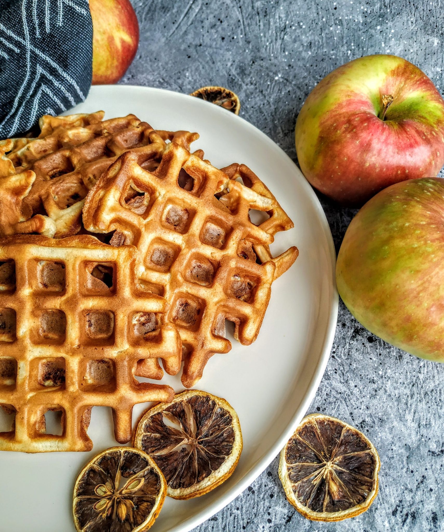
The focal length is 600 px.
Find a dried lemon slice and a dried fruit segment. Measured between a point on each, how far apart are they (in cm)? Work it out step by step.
Dried lemon slice: pixel (191, 442), depth ~ 27.6 cm
Dried fruit segment: pixel (329, 469), depth ~ 29.7 cm
Difference across the image ~ 7.0 cm
Depth difference = 29.7 - 27.6 = 2.1 cm
Distance = sqrt(difference across the image**2 + depth difference**2) = sqrt(7.0**2 + 2.1**2) = 7.3 cm
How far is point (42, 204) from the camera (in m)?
0.271
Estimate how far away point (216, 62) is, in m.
0.356
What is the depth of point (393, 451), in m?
0.311
